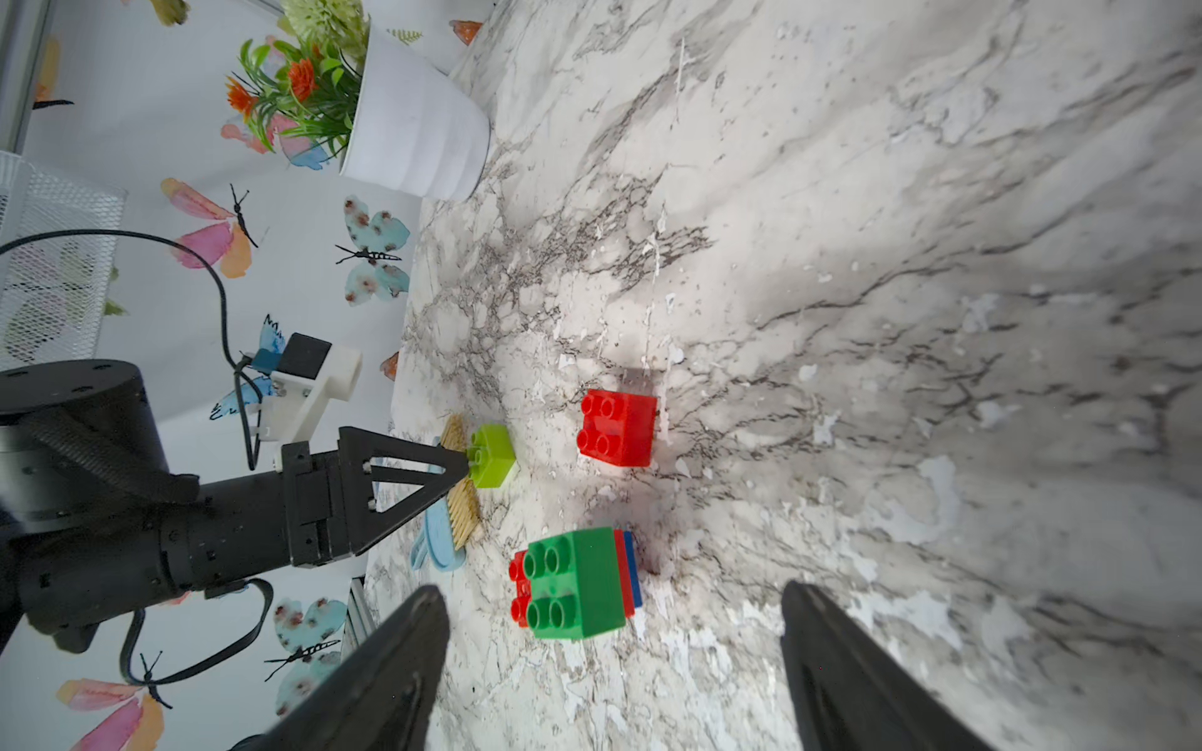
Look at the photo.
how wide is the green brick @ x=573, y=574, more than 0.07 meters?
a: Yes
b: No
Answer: b
